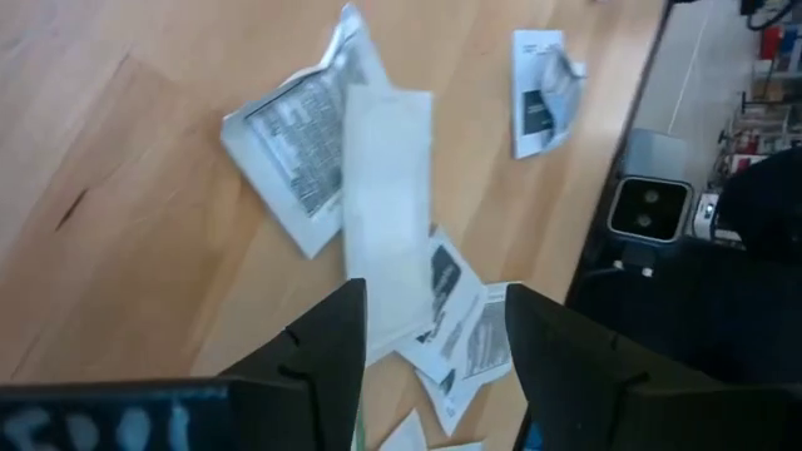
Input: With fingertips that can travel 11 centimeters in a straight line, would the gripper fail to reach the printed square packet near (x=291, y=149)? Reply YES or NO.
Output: NO
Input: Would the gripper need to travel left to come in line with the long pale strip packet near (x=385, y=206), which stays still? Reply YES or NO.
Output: YES
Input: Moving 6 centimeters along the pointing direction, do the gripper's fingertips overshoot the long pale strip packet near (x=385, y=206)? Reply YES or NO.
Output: YES
